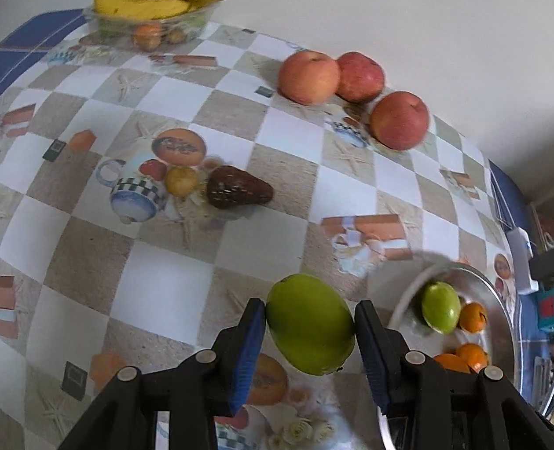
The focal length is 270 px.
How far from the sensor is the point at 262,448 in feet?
0.471

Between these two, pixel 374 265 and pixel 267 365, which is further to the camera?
pixel 374 265

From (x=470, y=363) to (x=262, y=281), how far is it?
221 millimetres

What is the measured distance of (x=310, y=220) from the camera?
23.5 cm

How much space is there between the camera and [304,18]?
32.6cm

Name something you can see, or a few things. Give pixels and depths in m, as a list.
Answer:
- green mango (310,323): 0.106 m
- small yellow fruit (181,180): 0.193 m
- steel tray (502,316): 0.229 m

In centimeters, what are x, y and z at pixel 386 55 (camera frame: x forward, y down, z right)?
(34.7, -27.7, 16.7)

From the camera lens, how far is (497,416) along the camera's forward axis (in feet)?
0.122

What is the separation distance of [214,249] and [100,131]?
0.165m

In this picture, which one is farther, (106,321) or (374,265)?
(374,265)

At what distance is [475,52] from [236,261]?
46.9cm

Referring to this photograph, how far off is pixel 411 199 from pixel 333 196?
0.103 metres

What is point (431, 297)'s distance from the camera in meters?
0.213

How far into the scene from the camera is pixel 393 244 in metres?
0.248

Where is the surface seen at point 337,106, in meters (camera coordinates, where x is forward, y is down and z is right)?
(0.328, -0.158, 0.076)

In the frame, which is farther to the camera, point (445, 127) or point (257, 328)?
point (445, 127)

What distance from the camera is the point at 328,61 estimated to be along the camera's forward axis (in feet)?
0.869

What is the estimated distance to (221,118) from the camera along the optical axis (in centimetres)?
25.1
